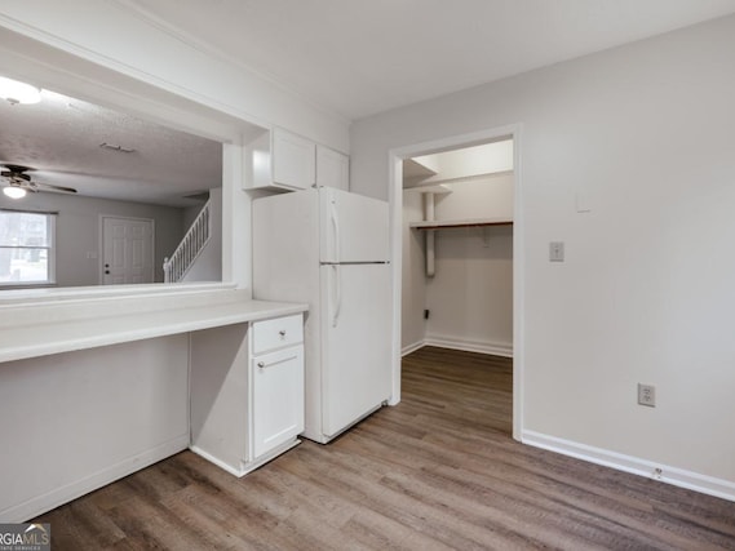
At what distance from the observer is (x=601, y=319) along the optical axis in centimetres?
203

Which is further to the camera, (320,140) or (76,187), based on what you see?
(76,187)

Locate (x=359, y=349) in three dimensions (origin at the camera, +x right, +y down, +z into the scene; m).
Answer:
(-0.05, 0.52, 2.53)

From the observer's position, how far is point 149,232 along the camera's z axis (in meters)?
7.89

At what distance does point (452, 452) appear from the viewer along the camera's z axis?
217 centimetres

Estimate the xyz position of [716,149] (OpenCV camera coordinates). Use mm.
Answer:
(1737, -630, 1721)

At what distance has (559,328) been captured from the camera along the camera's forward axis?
7.08ft

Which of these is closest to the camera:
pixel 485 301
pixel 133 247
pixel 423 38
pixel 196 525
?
pixel 196 525

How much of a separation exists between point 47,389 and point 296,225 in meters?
1.48

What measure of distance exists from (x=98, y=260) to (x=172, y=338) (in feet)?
21.1

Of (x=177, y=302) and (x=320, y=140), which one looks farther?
(x=320, y=140)

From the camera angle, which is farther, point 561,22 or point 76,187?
point 76,187

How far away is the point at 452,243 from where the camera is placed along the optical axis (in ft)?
15.6

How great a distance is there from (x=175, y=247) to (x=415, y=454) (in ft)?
26.2

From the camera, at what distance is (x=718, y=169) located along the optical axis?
1.72 metres

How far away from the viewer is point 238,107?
7.31ft

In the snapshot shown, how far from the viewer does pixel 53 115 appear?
10.1 ft

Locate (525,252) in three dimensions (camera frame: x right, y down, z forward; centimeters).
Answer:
(101, -15, 226)

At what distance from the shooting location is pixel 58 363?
70.0 inches

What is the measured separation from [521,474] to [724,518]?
861 millimetres

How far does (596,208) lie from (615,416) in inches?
47.0

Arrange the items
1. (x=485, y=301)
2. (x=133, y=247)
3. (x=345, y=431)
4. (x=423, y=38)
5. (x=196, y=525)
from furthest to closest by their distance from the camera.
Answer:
(x=133, y=247) > (x=485, y=301) > (x=345, y=431) > (x=423, y=38) > (x=196, y=525)

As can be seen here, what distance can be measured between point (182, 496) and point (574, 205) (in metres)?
2.64
